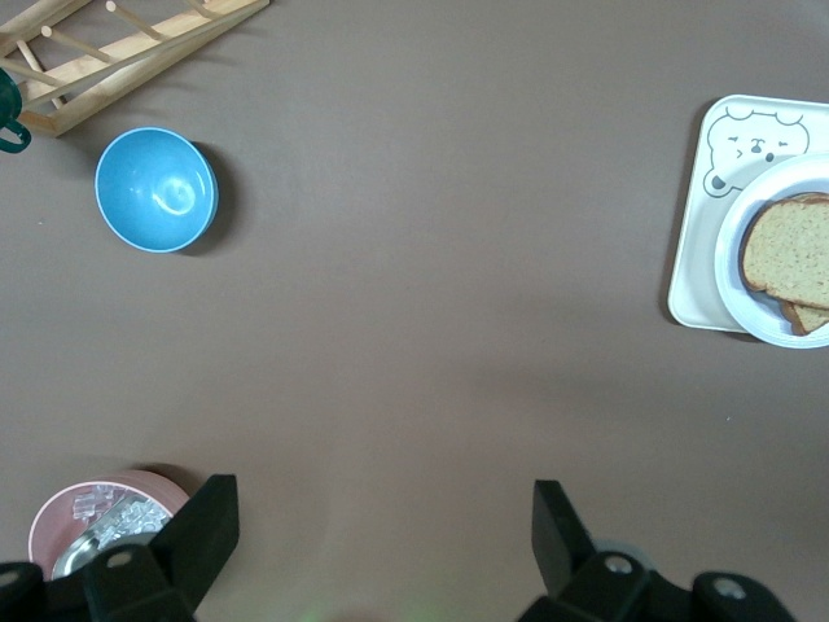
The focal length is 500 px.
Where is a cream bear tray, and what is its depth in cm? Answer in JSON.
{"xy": [749, 132], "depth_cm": 57.3}
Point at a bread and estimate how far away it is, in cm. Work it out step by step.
Pixel: (784, 258)
Endpoints: (784, 198), (784, 299)
Size in pixels = 299 - 198 = 101 px
Physical size ≈ 10.9 cm
Depth = focal length × physical size / size in pixels = 500 × 10.9 / 101 = 54.0 cm
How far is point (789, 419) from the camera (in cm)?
62.8
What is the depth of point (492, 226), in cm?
60.0
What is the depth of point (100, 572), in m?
0.100
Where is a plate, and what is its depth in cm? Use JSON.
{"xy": [805, 174], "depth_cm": 56.4}
